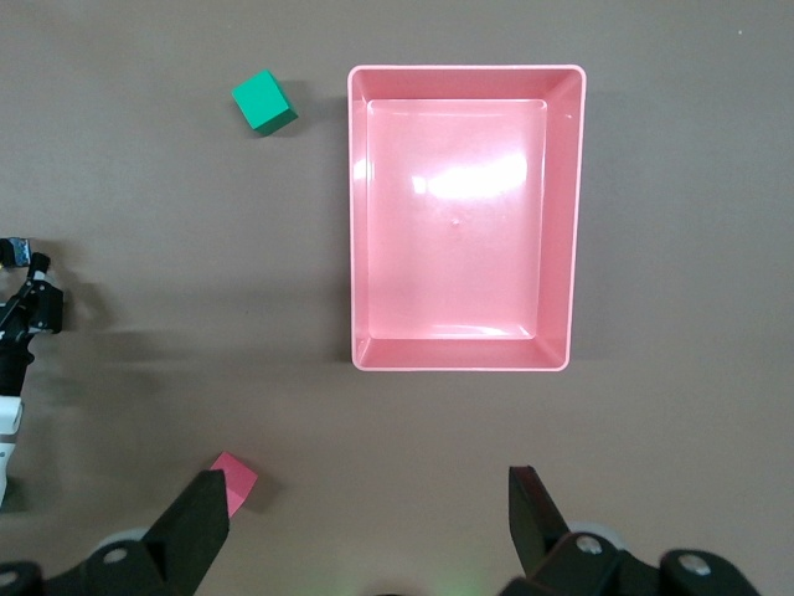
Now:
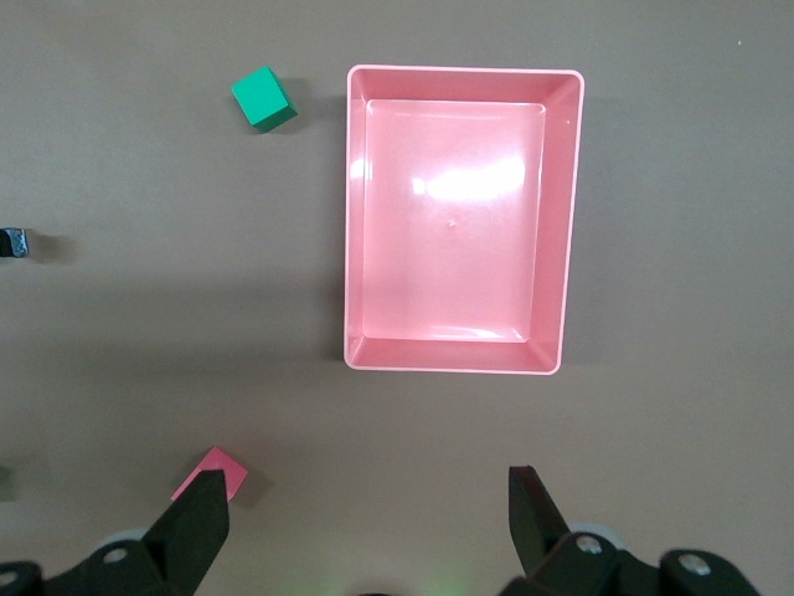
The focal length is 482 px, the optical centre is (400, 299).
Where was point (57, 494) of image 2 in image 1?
[68, 503]
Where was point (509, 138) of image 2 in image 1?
[511, 134]
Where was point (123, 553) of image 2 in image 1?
on the gripper
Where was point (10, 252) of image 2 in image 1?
[13, 262]
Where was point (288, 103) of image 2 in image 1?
[289, 106]
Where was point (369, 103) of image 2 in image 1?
[369, 104]
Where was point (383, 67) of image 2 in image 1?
[384, 67]
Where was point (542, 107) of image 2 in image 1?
[543, 102]
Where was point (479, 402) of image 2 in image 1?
[487, 400]
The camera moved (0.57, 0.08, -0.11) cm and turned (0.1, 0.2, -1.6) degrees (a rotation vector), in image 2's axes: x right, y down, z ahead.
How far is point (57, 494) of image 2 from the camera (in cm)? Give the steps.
Same point in image 1: (68, 503)
Lens distortion: small
Without the rotation = (68, 503) rotated by (-0.1, -0.2, 1.6) degrees = (60, 495)
Shift in x = 60 - 57 = 3 px, too small to triangulate
Depth: about 68.9 cm
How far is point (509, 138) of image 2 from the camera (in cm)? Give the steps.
Same point in image 1: (511, 134)
Lens distortion: small
Without the rotation = (511, 134) rotated by (-0.1, -0.2, 1.6) degrees = (514, 138)
Shift in x = 514 - 509 = 5 px, too small to triangulate
Depth: about 58.6 cm
